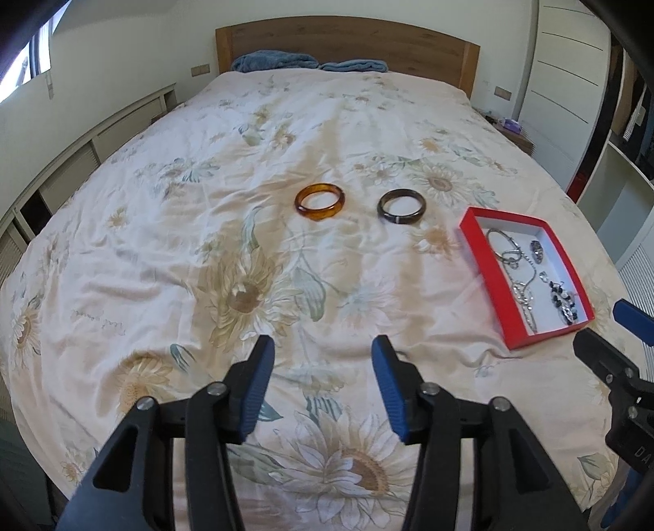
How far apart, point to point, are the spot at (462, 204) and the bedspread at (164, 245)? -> 47.2 cm
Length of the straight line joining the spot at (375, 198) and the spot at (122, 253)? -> 40.7 cm
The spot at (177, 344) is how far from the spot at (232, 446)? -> 10.3 cm
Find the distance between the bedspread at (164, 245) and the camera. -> 28.6 cm
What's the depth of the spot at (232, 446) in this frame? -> 15.7 cm
